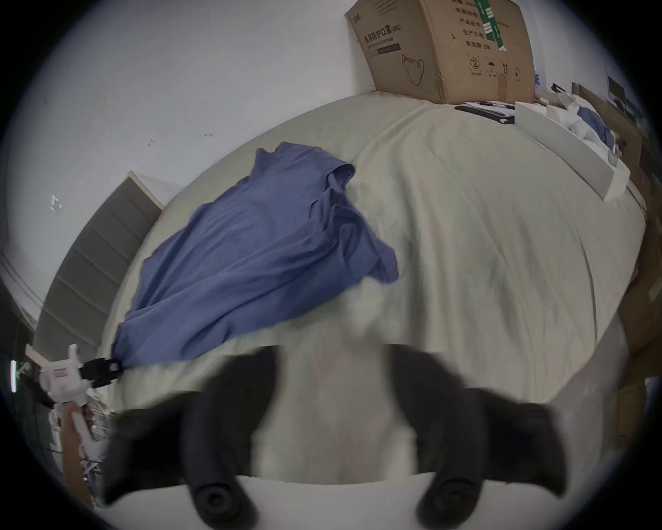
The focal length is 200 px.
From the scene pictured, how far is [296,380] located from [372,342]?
6.9 cm

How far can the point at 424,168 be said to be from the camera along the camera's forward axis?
22.5 cm

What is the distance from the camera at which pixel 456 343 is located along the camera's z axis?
0.11 meters

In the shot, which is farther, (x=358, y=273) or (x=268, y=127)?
(x=268, y=127)

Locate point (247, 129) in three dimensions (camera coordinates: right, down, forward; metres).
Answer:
(-0.445, -0.722, 0.819)

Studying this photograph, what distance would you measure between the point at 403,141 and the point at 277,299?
0.32 metres

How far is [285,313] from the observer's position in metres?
0.18

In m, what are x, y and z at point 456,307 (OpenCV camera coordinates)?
(0.094, 0.031, 0.125)

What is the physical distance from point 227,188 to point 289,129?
387mm

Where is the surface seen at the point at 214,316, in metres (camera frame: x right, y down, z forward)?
(-0.130, 0.058, 0.191)

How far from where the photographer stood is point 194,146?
31.43 inches

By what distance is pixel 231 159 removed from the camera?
0.70 m

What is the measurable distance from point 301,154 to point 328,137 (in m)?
0.10

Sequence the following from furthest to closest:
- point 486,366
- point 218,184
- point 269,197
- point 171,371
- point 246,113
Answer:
point 246,113 → point 218,184 → point 269,197 → point 171,371 → point 486,366

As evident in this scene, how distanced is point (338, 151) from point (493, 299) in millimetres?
345

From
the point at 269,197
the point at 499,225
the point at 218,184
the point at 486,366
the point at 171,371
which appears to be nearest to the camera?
the point at 486,366

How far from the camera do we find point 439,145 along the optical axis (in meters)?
0.25

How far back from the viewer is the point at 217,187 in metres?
0.51

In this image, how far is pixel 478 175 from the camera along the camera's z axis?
18.8 cm

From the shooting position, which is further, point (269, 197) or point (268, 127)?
point (268, 127)

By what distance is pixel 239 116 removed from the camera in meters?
0.76

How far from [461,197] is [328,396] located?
0.762 feet

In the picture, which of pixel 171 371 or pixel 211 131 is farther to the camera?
pixel 211 131
